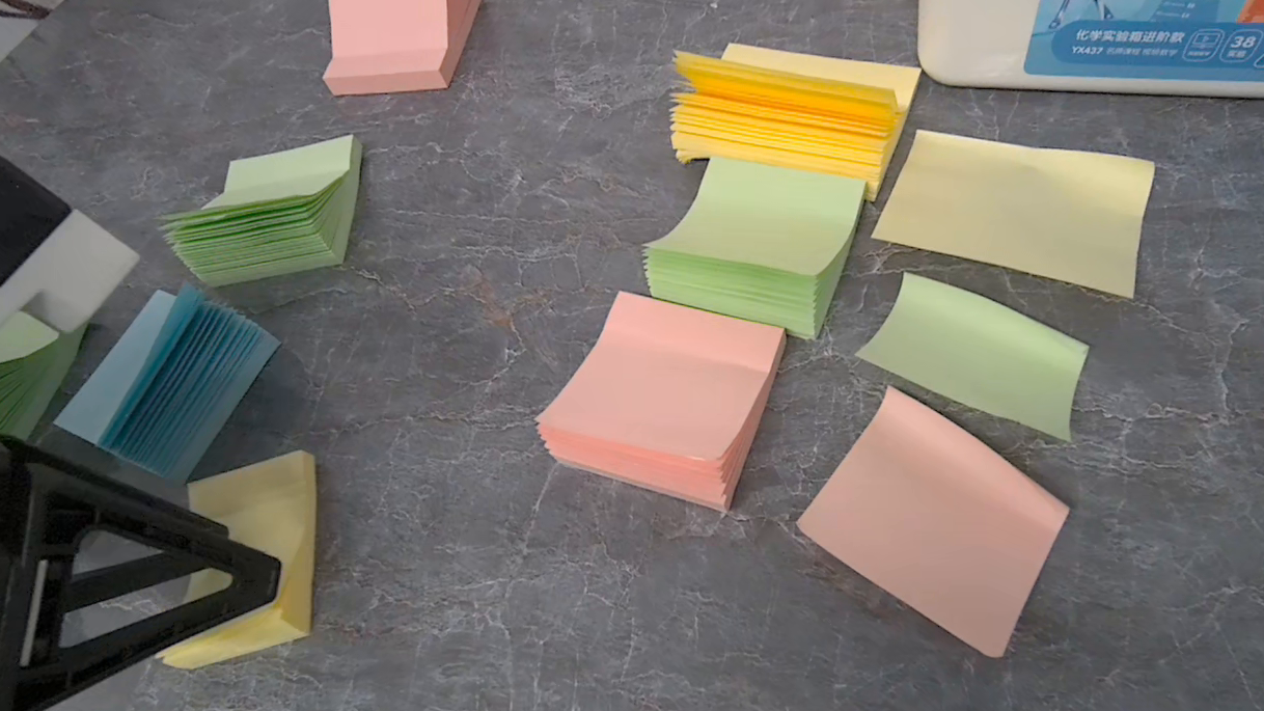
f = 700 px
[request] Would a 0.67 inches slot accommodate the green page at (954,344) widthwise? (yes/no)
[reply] no
